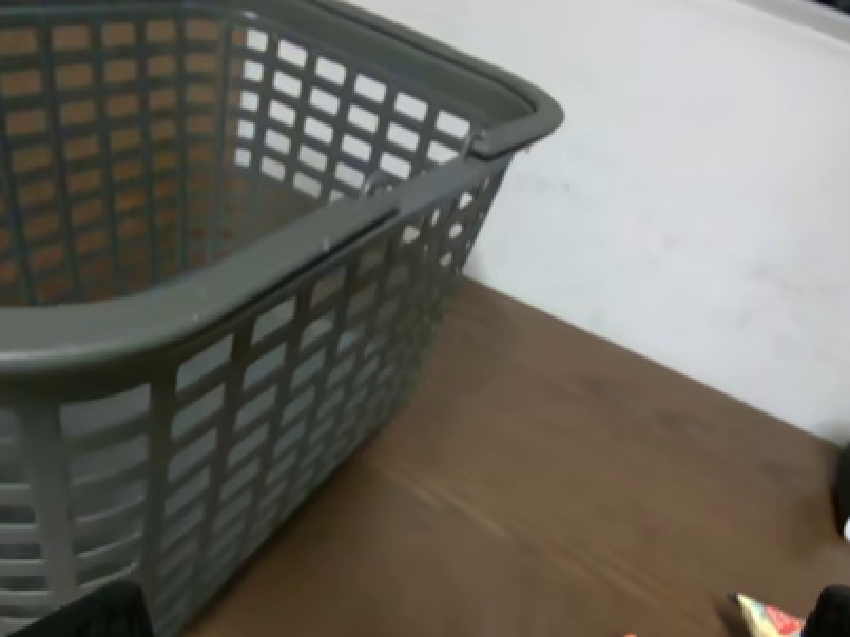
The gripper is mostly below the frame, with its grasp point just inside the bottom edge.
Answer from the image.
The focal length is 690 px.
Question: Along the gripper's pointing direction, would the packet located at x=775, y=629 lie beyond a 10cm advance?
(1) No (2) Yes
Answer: (2) Yes

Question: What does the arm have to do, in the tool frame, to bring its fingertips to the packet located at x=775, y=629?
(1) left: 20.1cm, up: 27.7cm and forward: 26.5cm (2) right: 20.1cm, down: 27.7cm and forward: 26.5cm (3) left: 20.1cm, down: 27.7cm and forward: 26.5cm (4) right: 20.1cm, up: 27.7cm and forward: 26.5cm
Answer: (2) right: 20.1cm, down: 27.7cm and forward: 26.5cm

